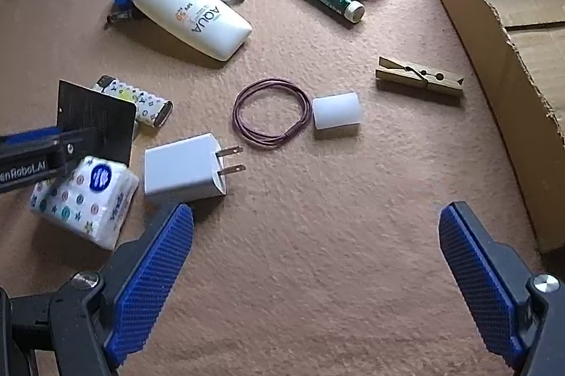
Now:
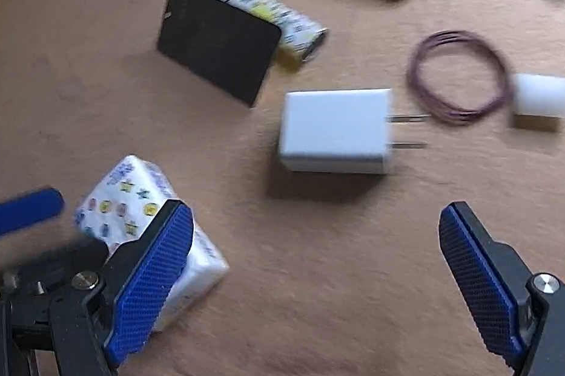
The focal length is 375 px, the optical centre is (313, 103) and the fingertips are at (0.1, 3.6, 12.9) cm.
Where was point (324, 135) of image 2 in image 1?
[171, 174]
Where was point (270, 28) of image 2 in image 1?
[129, 106]
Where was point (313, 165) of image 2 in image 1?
[168, 197]
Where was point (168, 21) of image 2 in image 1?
[61, 116]
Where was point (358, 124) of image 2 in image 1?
[194, 161]
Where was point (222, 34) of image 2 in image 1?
[98, 118]
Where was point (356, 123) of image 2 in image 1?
[193, 160]
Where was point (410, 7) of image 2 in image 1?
[231, 70]
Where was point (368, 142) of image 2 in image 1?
[198, 172]
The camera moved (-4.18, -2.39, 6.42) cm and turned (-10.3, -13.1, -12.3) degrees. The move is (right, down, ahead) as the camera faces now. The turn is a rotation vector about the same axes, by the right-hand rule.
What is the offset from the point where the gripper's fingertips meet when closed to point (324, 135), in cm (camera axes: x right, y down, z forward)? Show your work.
In image 1: (171, 174)
Lens distortion: too large to triangulate
Estimated depth: about 15.7 cm
Right of the camera = (x - centre x) * depth / focal length = (324 - 313) * 15.7 / 375 = 0.5 cm
Down from the camera = (y - centre y) * depth / focal length = (135 - 103) * 15.7 / 375 = 1.3 cm
From the fingertips = (right, down, depth) - fingertips = (0.5, 1.3, 15.7) - (0.1, 3.6, 12.9) = (0.4, -2.3, 2.8) cm
Between the fingers? no
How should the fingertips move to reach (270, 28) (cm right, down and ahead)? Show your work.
In image 1: (129, 106)
Lens distortion: too large to triangulate
Estimated depth: about 17.5 cm
Right of the camera = (x - centre x) * depth / focal length = (270 - 313) * 17.5 / 375 = -2.0 cm
Down from the camera = (y - centre y) * depth / focal length = (28 - 103) * 17.5 / 375 = -3.5 cm
From the fingertips = (right, down, depth) - fingertips = (-2.0, -3.5, 17.5) - (0.1, 3.6, 12.9) = (-2.1, -7.1, 4.6) cm
Between the fingers? no
